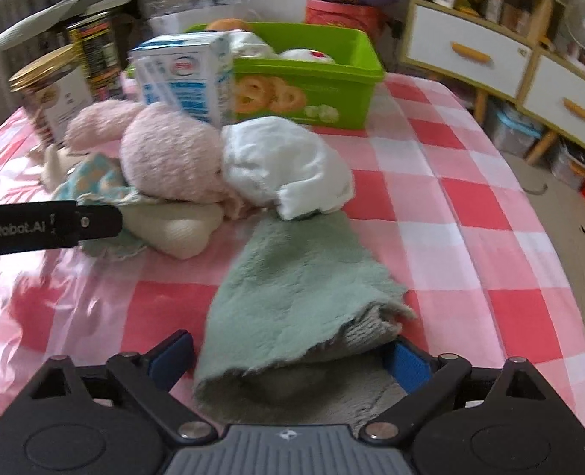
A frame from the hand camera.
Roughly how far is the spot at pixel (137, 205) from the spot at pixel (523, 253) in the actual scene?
27.3 cm
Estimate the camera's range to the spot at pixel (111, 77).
32.0 cm
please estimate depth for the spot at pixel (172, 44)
17.2 cm
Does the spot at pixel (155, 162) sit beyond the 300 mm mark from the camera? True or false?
false
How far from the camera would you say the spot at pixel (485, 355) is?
14.7 cm
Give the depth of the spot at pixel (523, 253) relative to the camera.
19.8 cm
